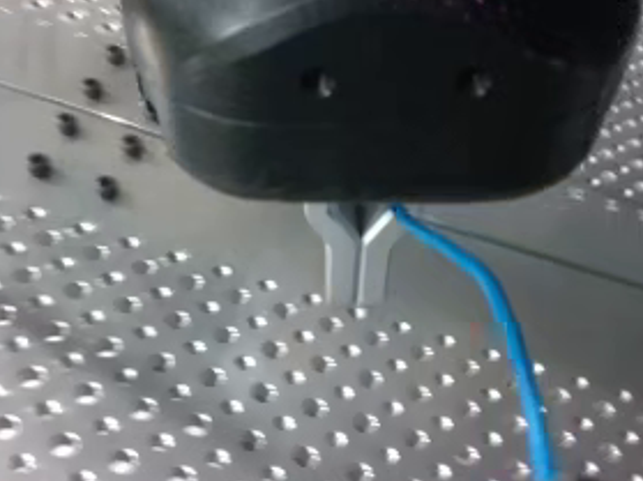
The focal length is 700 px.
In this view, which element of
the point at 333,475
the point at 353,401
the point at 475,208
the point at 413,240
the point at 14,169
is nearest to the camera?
the point at 333,475

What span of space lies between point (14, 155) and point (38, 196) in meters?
0.027

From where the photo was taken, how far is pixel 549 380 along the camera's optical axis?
30.4cm

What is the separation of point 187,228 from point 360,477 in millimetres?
129

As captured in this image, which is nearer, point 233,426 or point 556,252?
point 233,426

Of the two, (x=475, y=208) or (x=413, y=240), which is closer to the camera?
(x=413, y=240)

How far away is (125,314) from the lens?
0.894 ft

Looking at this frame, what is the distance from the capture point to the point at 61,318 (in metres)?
0.264

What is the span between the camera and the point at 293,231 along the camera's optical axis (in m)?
0.323

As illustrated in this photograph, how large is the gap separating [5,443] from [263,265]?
123mm

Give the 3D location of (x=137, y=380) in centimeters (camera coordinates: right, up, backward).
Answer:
(-6.8, -5.2, -25.6)

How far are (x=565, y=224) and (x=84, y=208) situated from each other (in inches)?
9.55

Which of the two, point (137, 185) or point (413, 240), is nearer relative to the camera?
point (137, 185)

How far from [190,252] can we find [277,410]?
0.081 meters

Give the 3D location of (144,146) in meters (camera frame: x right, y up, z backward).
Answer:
(-0.085, 0.045, -0.333)

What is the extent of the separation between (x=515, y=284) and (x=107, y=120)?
0.693 ft

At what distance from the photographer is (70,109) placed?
0.337 meters

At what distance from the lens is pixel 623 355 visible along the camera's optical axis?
1.062 feet

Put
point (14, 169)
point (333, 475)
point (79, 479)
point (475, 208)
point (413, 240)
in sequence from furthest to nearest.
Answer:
point (475, 208)
point (413, 240)
point (14, 169)
point (333, 475)
point (79, 479)

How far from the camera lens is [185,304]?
0.282 metres

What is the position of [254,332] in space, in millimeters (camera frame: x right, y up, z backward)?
(-27, -37, -282)

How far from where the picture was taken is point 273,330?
285 millimetres

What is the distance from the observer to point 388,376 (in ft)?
0.932
